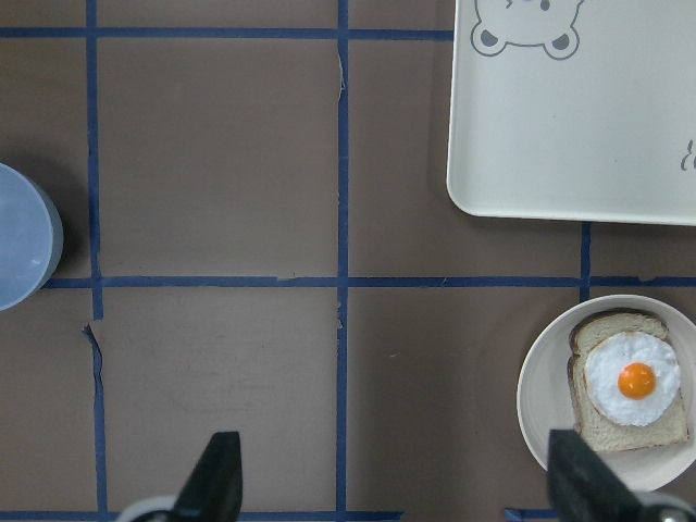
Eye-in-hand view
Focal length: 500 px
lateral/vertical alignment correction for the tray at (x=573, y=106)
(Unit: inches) 7.9 in to the right, 6.7 in up
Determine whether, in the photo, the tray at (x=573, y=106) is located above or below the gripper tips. above
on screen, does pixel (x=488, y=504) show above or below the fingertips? below
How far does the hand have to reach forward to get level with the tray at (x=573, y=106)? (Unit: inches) 13.7 in
